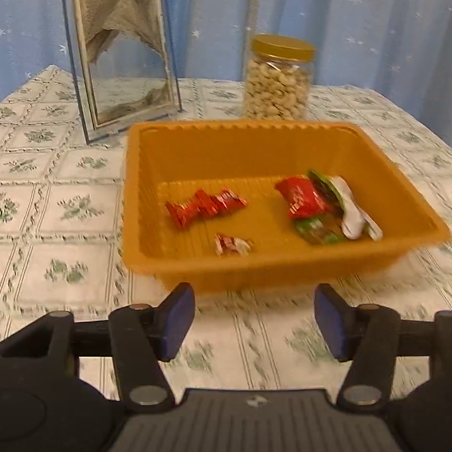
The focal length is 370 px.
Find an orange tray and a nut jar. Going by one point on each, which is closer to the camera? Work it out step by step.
Orange tray: at (245, 147), depth ≈ 41.3 cm
Nut jar: at (278, 80), depth ≈ 49.5 cm
Compare the depths: 41.3 < 49.5
Answer: orange tray
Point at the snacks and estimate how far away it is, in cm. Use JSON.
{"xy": [305, 197], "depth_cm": 36.3}
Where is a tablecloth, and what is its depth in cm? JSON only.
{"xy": [20, 205], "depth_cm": 33.8}
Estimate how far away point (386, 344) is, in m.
0.078
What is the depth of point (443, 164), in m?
0.538
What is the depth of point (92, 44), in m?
0.406
